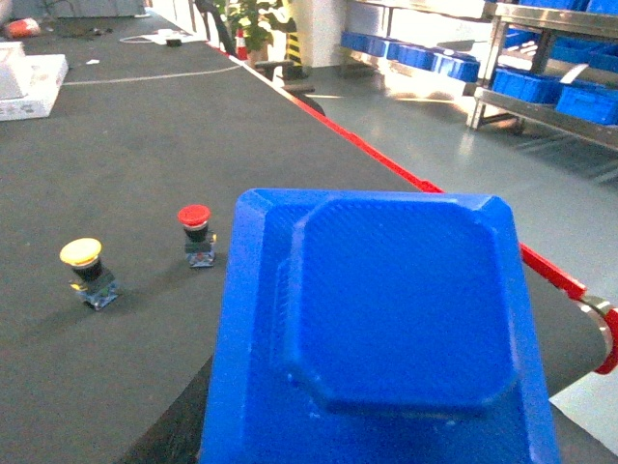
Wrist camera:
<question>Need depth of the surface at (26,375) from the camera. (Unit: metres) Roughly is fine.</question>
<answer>~0.38 m</answer>
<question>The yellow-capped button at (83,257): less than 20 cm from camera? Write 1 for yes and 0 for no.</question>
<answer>0</answer>
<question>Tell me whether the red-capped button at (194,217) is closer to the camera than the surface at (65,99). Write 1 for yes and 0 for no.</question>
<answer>1</answer>
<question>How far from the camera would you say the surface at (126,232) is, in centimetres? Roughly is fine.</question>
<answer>~58 cm</answer>
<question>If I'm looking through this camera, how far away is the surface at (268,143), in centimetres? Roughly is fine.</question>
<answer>~88 cm</answer>
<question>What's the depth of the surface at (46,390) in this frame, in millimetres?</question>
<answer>~370 mm</answer>
